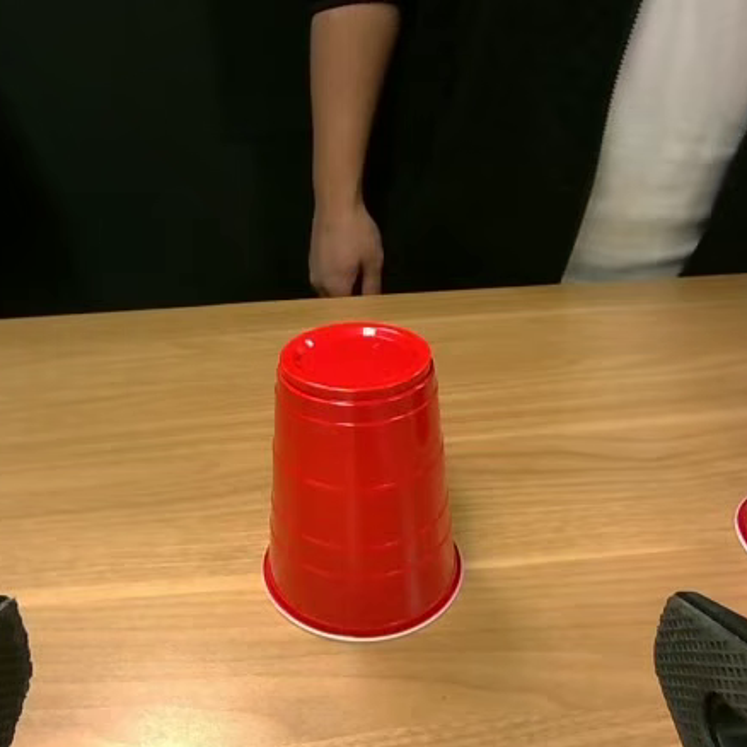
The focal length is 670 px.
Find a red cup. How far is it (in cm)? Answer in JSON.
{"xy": [360, 561], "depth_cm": 24.9}
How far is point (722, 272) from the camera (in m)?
0.658
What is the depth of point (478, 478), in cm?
37.8
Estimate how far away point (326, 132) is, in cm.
61.0
